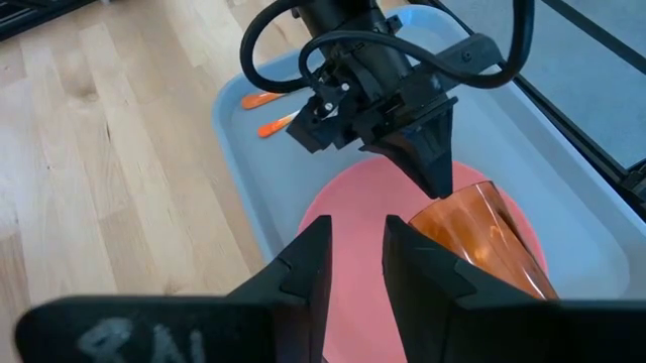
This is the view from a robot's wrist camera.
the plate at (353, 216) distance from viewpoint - 0.367 m.
